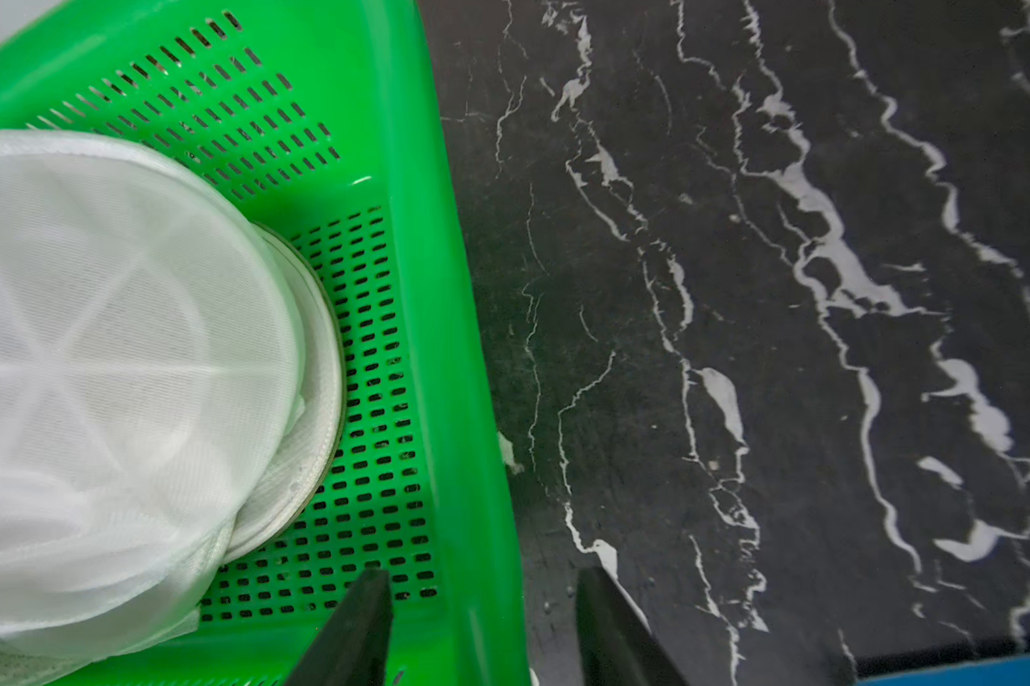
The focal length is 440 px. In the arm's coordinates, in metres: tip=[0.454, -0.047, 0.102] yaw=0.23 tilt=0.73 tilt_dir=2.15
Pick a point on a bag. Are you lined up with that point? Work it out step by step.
Bag: pixel (66, 382)
Going straight down, the gripper lands at: (550, 523)
Error right in the image ≈ -0.156 m
Error up in the image ≈ 0.048 m
Image right, in the arm's axes = (cos(yaw), sin(yaw)) = (cos(0.23), sin(0.23)) = (0.974, 0.228)
Image up, in the arm's axes = (-sin(yaw), cos(yaw)) = (-0.228, 0.974)
Move = error right × image right + error up × image up = -0.156 × (0.974, 0.228) + 0.048 × (-0.228, 0.974) = (-0.163, 0.011) m
Goal = tip + move = (0.454, -0.047) + (-0.163, 0.011) = (0.291, -0.036) m
Length of the move = √((-0.163)² + 0.011²) = 0.163 m
Lined up (within 0.02 m)? 0.163 ≥ 0.02, so no
